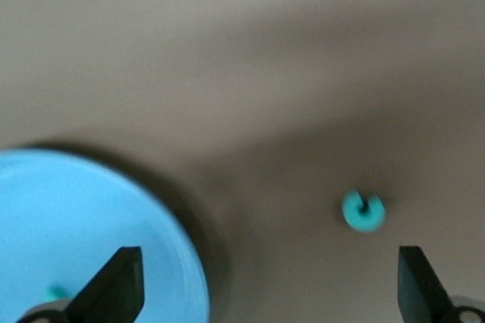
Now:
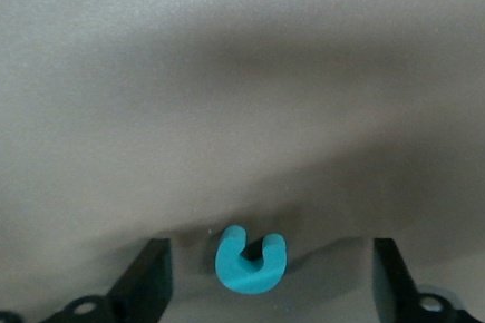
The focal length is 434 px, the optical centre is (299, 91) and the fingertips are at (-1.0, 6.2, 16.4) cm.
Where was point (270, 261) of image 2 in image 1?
[374, 212]
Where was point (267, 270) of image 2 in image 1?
[373, 218]
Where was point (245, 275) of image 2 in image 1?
[361, 220]
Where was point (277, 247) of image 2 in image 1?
[377, 204]
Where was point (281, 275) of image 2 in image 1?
[381, 221]
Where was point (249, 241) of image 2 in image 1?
[361, 201]
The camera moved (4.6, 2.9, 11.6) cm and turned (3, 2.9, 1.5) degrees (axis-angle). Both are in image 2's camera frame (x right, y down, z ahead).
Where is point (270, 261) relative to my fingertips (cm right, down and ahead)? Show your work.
Same point in image 1: (374, 212)
Lens distortion: small
Without the rotation = (374, 212) rotated by (-3, -2.9, -1.5) degrees = (356, 234)
Shift in x = 356 − 270 = 86 px
Pixels from centre = 356 − 299 = 57 px
Depth = (focal length × move right − pixels from centre × move ahead) / shift = (434 × 4.6 − 57 × 11.6) / 86 = (1996.4 − 661.2) / 86 = 1335.2 / 86 = 15.5 cm
Right of the camera = (x − centre x) × depth / focal length = (270 − 299) × 15.5 / 434 = -1.0 cm
Down from the camera = (y − centre y) × depth / focal length = (261 − 91) × 15.5 / 434 = 6.1 cm
Offset = (right, down, depth) − fingertips = (-1.0, 6.1, 15.5) − (-1.0, 6.2, 16.4) = (0.0, -0.1, -0.9) cm
Between the fingers? yes
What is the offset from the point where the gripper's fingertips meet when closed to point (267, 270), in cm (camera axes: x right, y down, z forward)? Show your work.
Same point in image 1: (373, 218)
Lens distortion: small
Without the rotation = (373, 218) rotated by (-3, -2.9, -1.5) degrees = (355, 240)
Shift in x = 355 − 267 = 88 px
Pixels from centre = 355 − 299 = 56 px
Depth = (focal length × move right − pixels from centre × move ahead) / shift = (434 × 4.6 − 56 × 11.6) / 88 = (1996.4 − 649.6) / 88 = 1346.8 / 88 = 15.3 cm
Right of the camera = (x − centre x) × depth / focal length = (267 − 299) × 15.3 / 434 = -1.1 cm
Down from the camera = (y − centre y) × depth / focal length = (270 − 91) × 15.3 / 434 = 6.3 cm
Offset = (right, down, depth) − fingertips = (-1.1, 6.3, 15.3) − (-1.0, 6.2, 16.4) = (-0.1, 0.1, -1.1) cm
Between the fingers? yes
